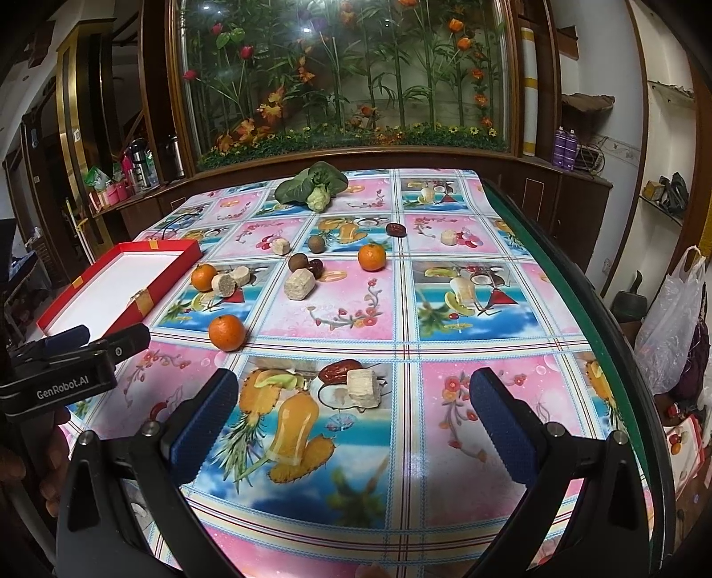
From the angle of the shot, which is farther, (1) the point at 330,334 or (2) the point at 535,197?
(2) the point at 535,197

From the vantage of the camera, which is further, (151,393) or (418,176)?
(418,176)

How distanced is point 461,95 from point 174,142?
1.63 metres

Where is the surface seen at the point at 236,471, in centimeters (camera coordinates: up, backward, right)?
(-11.4, -13.7, -7.4)

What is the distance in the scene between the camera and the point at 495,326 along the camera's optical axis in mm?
223

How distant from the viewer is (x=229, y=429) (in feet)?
0.53

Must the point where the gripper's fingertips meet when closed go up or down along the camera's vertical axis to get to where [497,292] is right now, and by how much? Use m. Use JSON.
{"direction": "up", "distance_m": 0.037}

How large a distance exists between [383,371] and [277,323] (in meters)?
0.11

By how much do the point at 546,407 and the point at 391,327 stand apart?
147 mm

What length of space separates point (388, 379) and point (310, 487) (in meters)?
0.10

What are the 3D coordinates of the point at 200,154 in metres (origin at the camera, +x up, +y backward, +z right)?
(0.807, -1.266, -0.889)

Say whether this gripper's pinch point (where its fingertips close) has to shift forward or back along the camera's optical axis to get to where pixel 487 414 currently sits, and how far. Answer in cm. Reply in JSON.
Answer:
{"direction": "back", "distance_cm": 4.5}

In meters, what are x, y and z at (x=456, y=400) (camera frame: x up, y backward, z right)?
(-0.075, -0.171, 0.072)

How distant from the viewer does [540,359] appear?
0.607 feet

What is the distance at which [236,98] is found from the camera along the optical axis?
107.5 centimetres

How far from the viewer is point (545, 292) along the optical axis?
0.25 metres

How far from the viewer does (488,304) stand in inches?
9.70

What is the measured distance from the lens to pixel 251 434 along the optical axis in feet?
0.53

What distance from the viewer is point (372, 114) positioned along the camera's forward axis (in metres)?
1.13

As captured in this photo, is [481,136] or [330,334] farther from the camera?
[481,136]

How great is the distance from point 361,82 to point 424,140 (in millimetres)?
427

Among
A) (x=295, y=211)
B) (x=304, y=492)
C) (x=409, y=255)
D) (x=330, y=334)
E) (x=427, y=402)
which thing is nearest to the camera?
(x=304, y=492)

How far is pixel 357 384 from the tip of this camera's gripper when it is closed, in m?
0.04

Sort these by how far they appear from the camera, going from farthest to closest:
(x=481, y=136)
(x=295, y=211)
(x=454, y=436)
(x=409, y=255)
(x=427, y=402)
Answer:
(x=481, y=136) → (x=295, y=211) → (x=409, y=255) → (x=427, y=402) → (x=454, y=436)

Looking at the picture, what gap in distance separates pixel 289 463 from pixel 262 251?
292 millimetres

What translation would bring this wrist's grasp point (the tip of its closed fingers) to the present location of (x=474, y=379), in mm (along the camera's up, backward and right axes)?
(2, 31, 48)

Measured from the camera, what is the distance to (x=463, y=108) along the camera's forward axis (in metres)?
1.05
